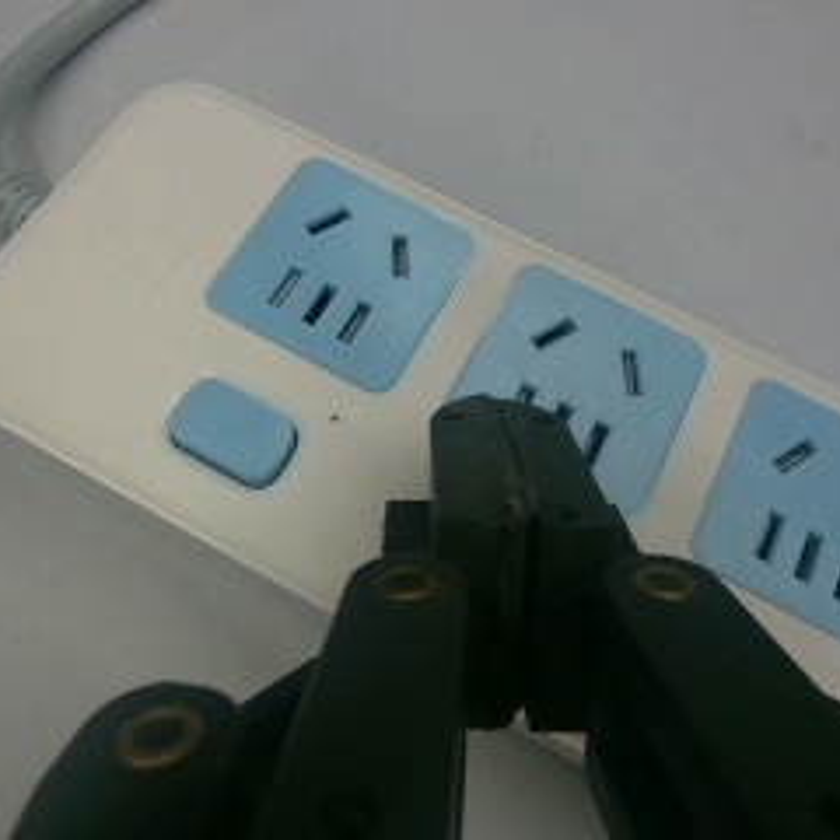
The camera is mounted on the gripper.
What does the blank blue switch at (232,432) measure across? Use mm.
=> 12
